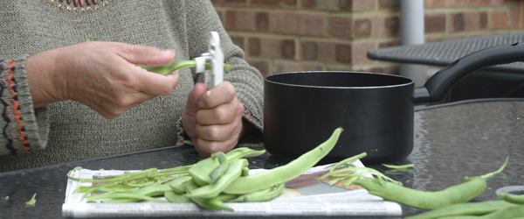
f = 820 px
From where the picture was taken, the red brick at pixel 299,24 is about 2.79 m away.
